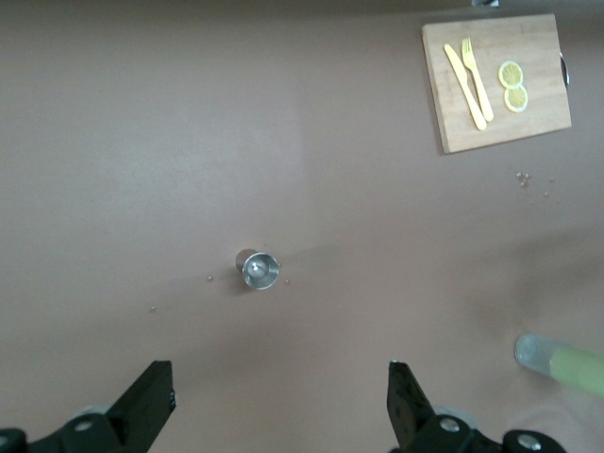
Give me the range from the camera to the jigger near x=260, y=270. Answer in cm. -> 48.6 cm
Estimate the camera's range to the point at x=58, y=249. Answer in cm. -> 50.8 cm
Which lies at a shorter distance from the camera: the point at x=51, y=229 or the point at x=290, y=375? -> the point at x=51, y=229
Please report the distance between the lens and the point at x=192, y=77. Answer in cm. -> 55.8 cm
